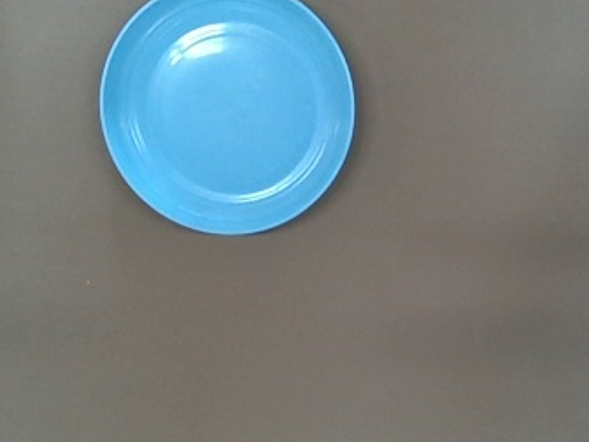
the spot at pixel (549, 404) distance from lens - 59cm.
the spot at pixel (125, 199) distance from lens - 58cm.
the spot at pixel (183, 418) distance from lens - 61cm.
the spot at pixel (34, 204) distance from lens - 58cm.
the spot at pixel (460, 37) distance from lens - 54cm.
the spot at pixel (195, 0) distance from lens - 53cm.
